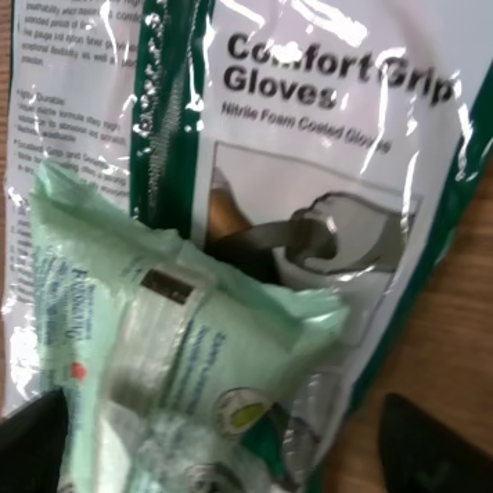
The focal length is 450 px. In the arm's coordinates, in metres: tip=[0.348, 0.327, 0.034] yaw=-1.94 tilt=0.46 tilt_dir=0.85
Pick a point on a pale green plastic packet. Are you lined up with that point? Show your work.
Pale green plastic packet: pixel (179, 346)
Spot straight below the gripper: (221, 412)
Error right in the image ≈ -0.007 m
Error up in the image ≈ 0.015 m
Image right, in the arm's axes = (cos(yaw), sin(yaw)) = (cos(-1.94), sin(-1.94)) = (-0.361, -0.933)
Image up, in the arm's axes = (-sin(yaw), cos(yaw)) = (0.933, -0.361)
Move = error right × image right + error up × image up = -0.007 × (-0.361, -0.933) + 0.015 × (0.933, -0.361) = (0.017, 0.001) m
Target = tip + move = (0.348, 0.327) + (0.017, 0.001) = (0.365, 0.328) m
Distance to move = √(0.017² + 0.001²) = 0.017 m
Lined up (within 0.02 m)? 0.017 < 0.02, so yes
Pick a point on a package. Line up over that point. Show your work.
Package: pixel (277, 125)
Spot straight below the gripper: (221, 412)
Error right in the image ≈ 0.001 m
Error up in the image ≈ 0.058 m
Image right, in the arm's axes = (cos(yaw), sin(yaw)) = (cos(-1.94), sin(-1.94)) = (-0.361, -0.933)
Image up, in the arm's axes = (-sin(yaw), cos(yaw)) = (0.933, -0.361)
Move = error right × image right + error up × image up = 0.001 × (-0.361, -0.933) + 0.058 × (0.933, -0.361) = (0.054, -0.022) m
Target = tip + move = (0.348, 0.327) + (0.054, -0.022) = (0.402, 0.305) m
Distance to move = √(0.054² + (-0.022)²) = 0.058 m
Lined up before the move (within 0.02 m)? 0.058 ≥ 0.02, so no
